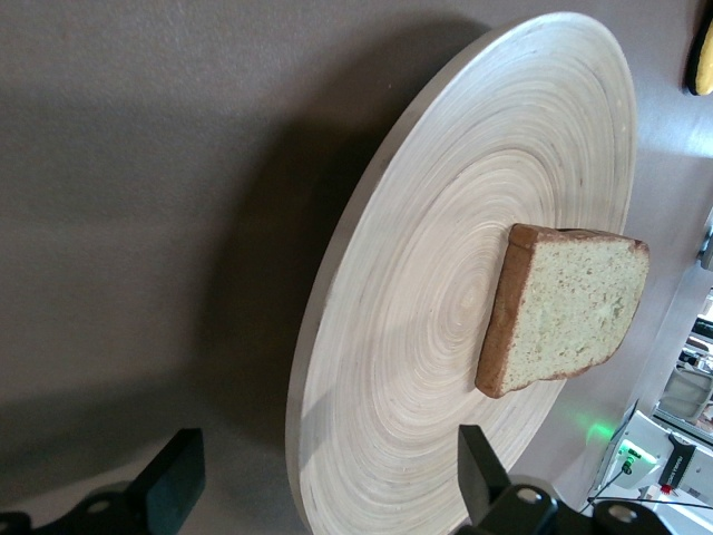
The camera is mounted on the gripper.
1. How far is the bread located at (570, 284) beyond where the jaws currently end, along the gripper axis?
12.3 cm
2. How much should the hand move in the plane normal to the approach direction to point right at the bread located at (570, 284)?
Right by 14.9 cm, then up by 4.3 cm
